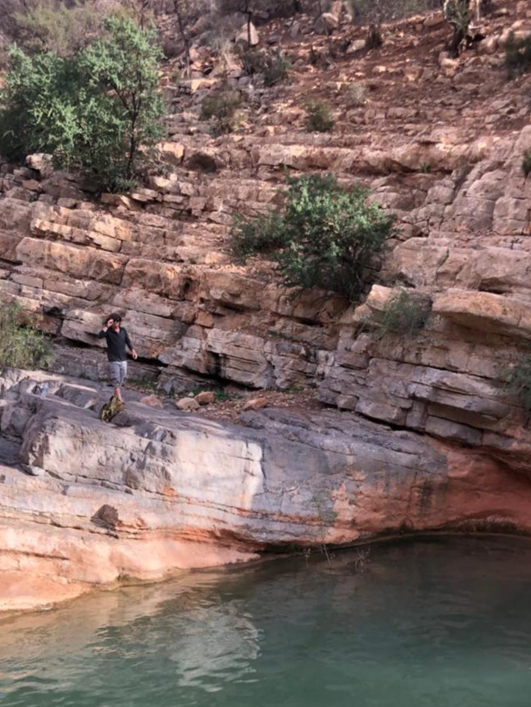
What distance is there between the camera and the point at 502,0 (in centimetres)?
2327

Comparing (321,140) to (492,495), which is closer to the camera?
(492,495)

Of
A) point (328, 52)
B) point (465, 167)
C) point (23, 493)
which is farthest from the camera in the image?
point (328, 52)

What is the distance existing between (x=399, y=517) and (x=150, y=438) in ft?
13.2

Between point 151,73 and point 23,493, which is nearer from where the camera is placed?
point 23,493

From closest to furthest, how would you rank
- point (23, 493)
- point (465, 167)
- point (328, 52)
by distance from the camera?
point (23, 493) → point (465, 167) → point (328, 52)

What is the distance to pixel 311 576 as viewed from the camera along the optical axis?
31.7ft

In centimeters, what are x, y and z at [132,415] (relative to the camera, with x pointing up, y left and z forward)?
(-95, 202, 1100)

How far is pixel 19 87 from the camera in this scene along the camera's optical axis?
20478mm

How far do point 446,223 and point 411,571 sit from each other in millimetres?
8006

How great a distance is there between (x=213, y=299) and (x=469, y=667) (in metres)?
10.0

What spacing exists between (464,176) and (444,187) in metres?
0.49

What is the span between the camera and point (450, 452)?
11364 millimetres

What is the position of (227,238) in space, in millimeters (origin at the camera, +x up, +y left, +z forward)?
(2606, 866, 17244)

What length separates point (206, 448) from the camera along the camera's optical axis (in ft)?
34.0

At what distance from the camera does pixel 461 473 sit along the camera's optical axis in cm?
1126

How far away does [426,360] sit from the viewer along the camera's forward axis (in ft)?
38.7

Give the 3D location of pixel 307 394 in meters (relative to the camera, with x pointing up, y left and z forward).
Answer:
(-0.79, -0.80, 13.71)

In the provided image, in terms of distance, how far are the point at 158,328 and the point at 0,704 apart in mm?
10132

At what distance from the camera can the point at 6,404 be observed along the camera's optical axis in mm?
11746

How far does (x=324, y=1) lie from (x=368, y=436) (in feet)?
73.1

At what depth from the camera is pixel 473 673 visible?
6.72m

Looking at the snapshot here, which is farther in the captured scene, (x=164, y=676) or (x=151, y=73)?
(x=151, y=73)
